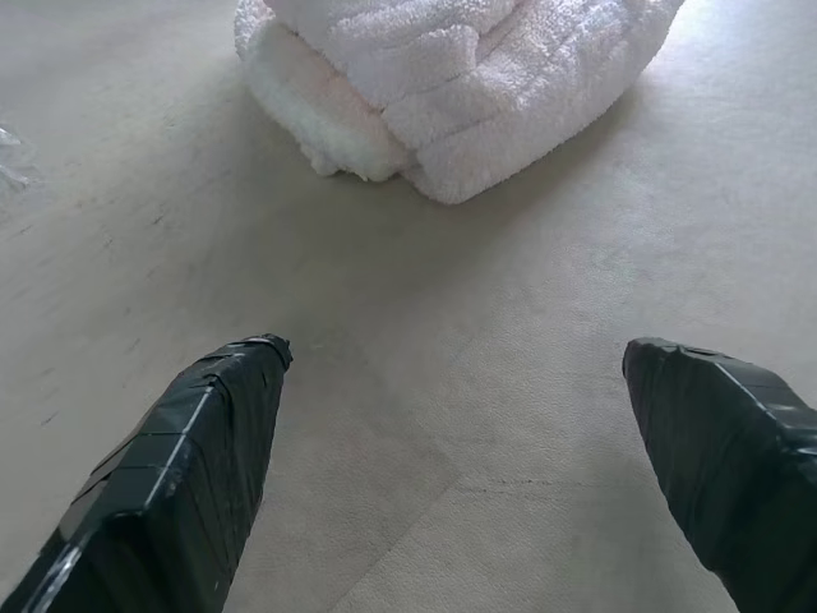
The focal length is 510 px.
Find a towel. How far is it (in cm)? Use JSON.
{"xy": [455, 92], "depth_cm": 11.8}
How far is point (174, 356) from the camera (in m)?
0.118
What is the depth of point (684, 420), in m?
0.079
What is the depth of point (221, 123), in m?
0.173
